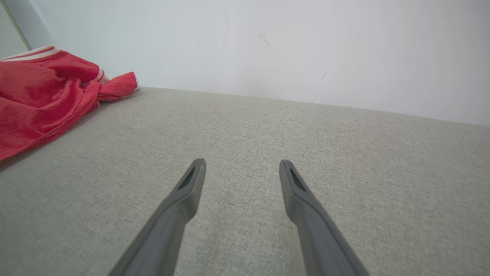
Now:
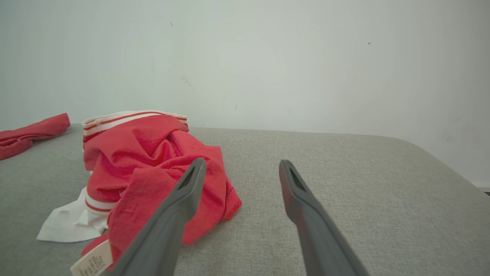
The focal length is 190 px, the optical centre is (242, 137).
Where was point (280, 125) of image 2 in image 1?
[386, 106]
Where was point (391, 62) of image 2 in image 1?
out of view
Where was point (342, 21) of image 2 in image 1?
out of view
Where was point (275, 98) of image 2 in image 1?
[387, 66]
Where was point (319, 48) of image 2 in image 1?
out of view
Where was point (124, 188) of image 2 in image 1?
hidden
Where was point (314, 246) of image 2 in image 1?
on the gripper
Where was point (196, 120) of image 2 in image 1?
[270, 91]
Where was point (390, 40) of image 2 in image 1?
out of view
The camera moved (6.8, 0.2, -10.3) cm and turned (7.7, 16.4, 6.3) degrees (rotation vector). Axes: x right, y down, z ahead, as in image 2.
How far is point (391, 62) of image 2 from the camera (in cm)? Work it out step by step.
Same point in image 1: out of view, so can't triangulate
Depth ≈ 49.9 cm
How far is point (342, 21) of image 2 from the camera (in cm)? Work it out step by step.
Same point in image 1: out of view, so can't triangulate
Depth ≈ 47.4 cm
